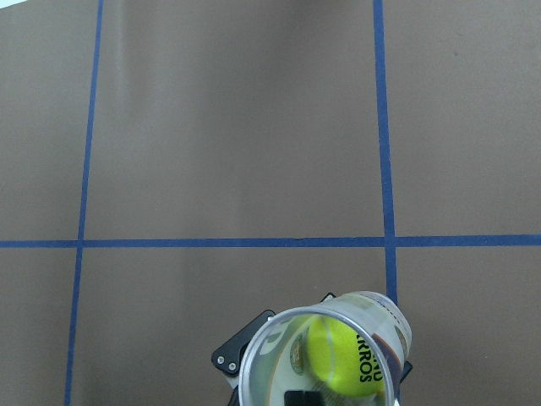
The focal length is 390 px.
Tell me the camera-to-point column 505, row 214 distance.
35.4cm
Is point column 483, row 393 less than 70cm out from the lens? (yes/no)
yes
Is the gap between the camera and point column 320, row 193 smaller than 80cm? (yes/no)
yes
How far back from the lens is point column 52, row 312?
52.4cm
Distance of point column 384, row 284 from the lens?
38.2cm
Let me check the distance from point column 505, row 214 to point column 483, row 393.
16.0cm
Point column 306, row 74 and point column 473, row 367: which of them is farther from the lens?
point column 306, row 74
